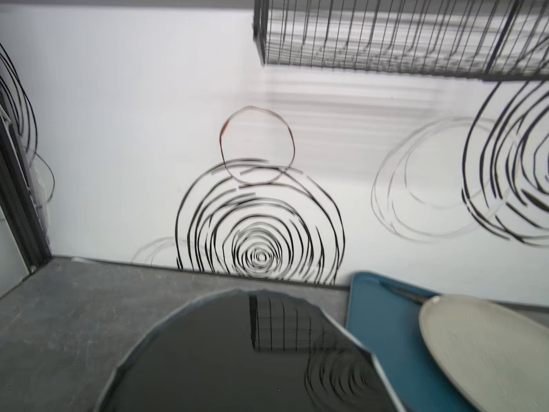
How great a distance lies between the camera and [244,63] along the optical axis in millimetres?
323

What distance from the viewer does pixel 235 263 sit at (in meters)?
0.440

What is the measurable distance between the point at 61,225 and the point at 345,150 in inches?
21.23

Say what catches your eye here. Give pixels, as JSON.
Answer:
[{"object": "glossy black lid", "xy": [244, 357]}]

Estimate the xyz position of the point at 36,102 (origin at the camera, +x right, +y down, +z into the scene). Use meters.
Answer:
(-0.388, -0.158, 0.338)

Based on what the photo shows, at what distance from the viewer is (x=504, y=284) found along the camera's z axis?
0.451 m

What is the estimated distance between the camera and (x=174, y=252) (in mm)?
430

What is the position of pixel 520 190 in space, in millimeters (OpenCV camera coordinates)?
(374, -22, 392)

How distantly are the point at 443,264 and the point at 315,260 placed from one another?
0.224 m

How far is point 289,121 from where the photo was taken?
0.355 metres

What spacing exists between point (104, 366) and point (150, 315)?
74 millimetres

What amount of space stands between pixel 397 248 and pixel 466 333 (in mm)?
138

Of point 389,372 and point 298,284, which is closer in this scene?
point 389,372

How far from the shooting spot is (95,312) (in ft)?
1.008

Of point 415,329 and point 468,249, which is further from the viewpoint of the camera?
point 468,249

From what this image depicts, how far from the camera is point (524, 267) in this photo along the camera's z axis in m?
0.439

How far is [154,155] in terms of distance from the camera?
0.371 m

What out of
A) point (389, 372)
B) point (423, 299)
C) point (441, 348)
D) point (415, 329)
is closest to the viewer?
point (389, 372)
